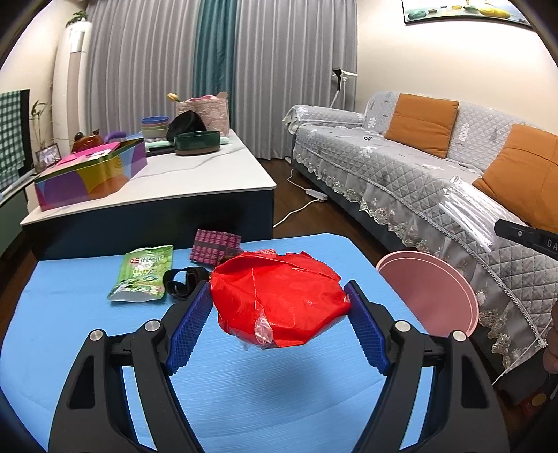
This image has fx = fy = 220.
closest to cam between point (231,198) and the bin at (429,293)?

Point (231,198).

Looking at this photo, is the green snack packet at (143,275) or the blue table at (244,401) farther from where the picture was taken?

The green snack packet.

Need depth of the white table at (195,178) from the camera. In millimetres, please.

Roughly 370mm.

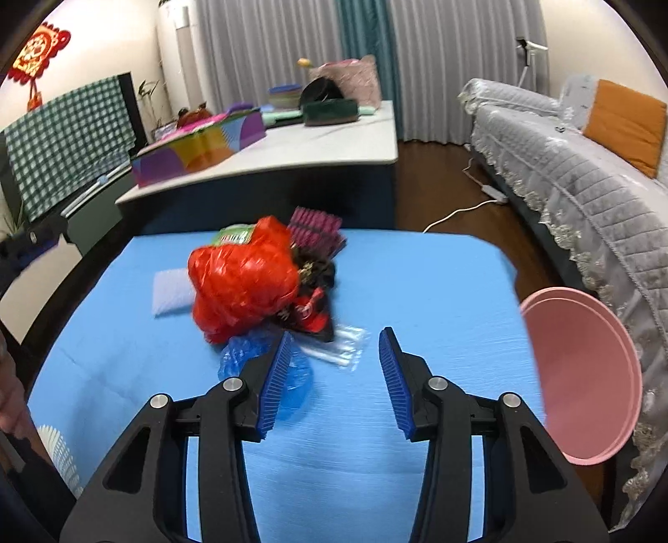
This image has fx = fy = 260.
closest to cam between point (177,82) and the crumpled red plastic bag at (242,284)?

The crumpled red plastic bag at (242,284).

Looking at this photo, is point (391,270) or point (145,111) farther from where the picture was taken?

Point (145,111).

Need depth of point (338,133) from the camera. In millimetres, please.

Roughly 441mm.

